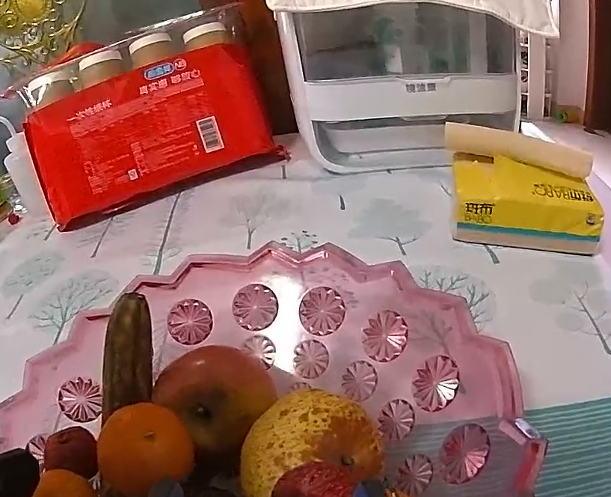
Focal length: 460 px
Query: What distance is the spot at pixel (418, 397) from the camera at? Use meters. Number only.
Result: 0.224
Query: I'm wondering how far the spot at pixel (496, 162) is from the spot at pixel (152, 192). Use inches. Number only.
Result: 15.8
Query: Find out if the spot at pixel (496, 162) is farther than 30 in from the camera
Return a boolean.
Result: false
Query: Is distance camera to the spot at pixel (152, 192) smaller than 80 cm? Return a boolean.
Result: true
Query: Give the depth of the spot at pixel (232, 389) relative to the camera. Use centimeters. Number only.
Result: 21.5
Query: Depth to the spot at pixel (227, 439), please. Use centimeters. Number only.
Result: 20.6
